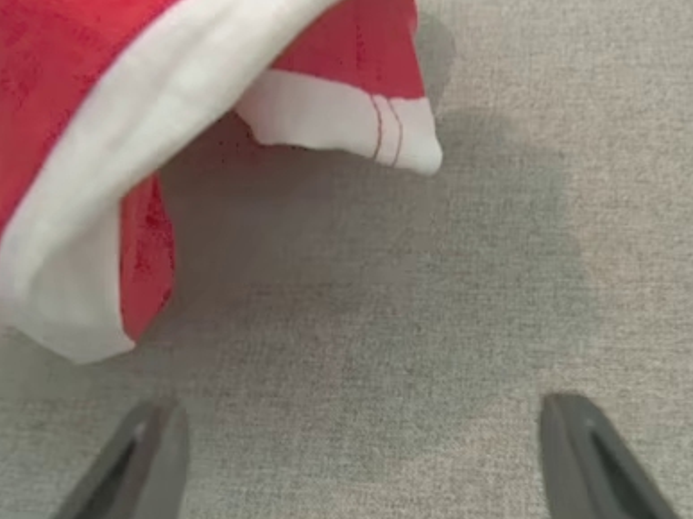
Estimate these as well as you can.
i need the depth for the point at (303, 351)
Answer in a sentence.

The camera is 23.4 centimeters from the point at (303, 351).

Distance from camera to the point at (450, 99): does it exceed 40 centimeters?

No.

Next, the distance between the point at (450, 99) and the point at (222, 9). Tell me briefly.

Looks like 17.2 centimeters.

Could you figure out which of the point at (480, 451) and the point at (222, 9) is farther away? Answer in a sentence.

That would be the point at (480, 451).

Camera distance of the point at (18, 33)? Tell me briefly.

Somewhere near 15.2 centimeters.

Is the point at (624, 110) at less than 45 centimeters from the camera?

Yes.

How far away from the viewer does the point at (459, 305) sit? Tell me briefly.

Close to 23.8 centimeters.

